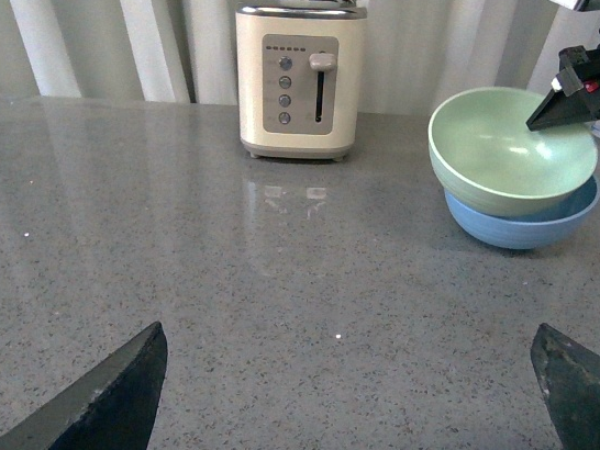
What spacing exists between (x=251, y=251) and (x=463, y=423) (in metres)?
0.223

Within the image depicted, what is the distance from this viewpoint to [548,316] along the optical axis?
332 mm

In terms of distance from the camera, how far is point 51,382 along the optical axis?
10.34 inches

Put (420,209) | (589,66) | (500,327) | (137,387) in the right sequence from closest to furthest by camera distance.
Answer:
(137,387) → (500,327) → (589,66) → (420,209)

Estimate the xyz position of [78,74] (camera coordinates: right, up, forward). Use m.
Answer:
(-0.398, 0.271, 0.801)

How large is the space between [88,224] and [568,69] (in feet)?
1.458

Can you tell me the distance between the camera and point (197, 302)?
0.332 metres

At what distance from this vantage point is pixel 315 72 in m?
0.507

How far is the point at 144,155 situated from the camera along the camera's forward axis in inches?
23.25

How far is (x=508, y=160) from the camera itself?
44.3 centimetres

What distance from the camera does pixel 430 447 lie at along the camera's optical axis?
0.233 metres

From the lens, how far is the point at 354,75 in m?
0.518

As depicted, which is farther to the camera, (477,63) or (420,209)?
(477,63)

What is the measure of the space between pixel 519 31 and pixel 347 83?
15.44 inches

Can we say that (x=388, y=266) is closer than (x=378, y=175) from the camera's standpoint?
Yes

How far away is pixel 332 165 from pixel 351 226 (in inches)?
6.21

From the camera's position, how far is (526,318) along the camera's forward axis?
32.8 centimetres

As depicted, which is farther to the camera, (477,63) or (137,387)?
(477,63)

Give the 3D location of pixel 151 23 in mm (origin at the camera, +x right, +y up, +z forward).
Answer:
(-244, 330, 733)

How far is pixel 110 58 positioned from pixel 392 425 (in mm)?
791

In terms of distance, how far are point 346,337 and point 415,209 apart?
0.713ft

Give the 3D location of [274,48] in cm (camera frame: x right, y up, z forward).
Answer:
(-2.9, 19.5, 49.6)

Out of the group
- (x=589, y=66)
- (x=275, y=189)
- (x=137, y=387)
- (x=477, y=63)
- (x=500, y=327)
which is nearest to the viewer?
(x=137, y=387)
